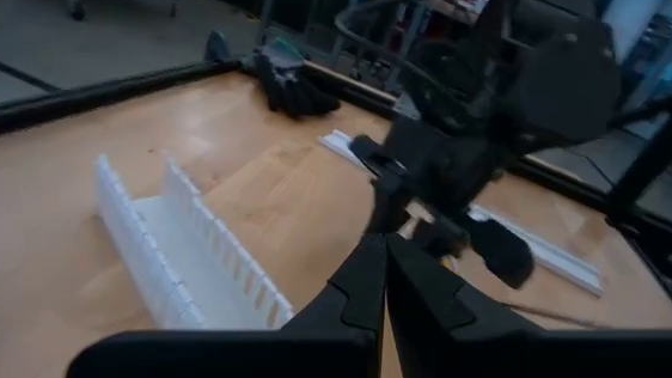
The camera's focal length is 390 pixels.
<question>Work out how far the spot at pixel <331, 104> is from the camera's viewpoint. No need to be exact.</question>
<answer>0.62 m.</answer>
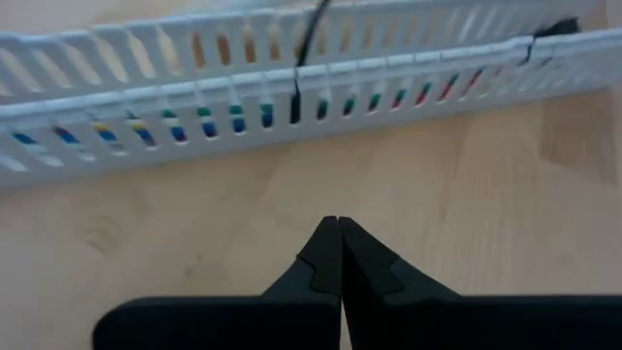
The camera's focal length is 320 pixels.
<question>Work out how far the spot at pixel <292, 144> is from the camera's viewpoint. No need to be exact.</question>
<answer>0.18 m.</answer>
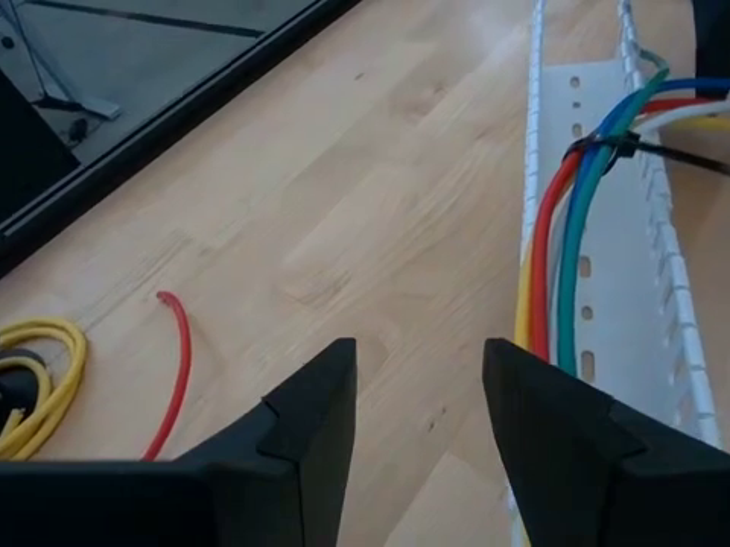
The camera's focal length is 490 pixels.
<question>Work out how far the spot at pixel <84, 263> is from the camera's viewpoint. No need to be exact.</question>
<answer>0.32 m.</answer>
